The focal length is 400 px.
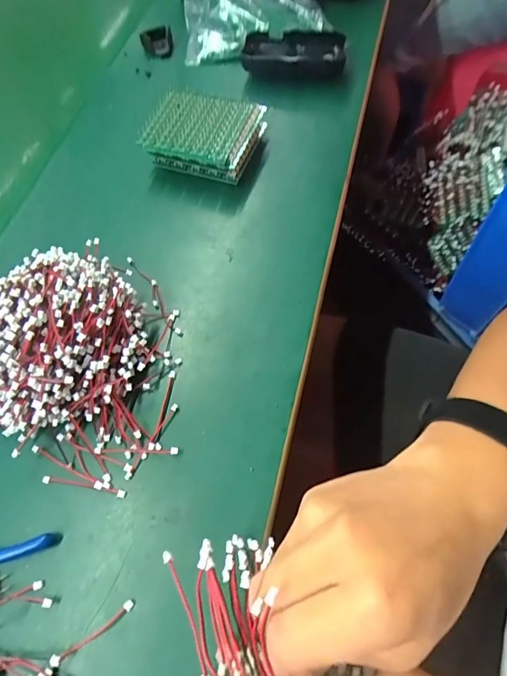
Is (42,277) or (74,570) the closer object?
(74,570)

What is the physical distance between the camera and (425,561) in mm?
154

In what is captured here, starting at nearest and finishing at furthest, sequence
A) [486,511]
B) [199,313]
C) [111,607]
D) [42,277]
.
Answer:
[486,511]
[111,607]
[42,277]
[199,313]

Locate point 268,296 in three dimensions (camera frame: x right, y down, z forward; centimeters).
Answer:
(1.2, -3.4, 32.6)

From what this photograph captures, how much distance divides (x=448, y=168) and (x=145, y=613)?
750 mm

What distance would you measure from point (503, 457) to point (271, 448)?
0.446ft

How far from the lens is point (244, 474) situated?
0.873 ft

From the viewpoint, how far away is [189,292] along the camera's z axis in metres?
0.330

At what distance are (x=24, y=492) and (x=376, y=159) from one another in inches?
43.06

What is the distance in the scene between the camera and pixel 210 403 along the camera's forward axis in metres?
0.287

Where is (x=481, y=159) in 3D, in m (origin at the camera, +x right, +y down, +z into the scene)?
(0.425, -0.333, 0.740)

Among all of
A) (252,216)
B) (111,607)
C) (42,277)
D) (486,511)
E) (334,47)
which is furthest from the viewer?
(334,47)

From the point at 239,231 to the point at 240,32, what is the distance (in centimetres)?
28.2

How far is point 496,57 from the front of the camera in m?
1.080

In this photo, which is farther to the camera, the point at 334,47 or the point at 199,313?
the point at 334,47

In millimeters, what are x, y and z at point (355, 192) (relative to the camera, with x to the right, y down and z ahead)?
(200, -287, 785)

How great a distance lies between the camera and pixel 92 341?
269 millimetres

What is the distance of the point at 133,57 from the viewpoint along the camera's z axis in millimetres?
482

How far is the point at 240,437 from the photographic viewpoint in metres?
0.276

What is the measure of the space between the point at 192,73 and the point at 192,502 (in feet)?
1.518

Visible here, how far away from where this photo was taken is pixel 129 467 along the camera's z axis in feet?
0.886

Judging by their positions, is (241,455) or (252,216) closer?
(241,455)

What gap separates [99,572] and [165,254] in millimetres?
245
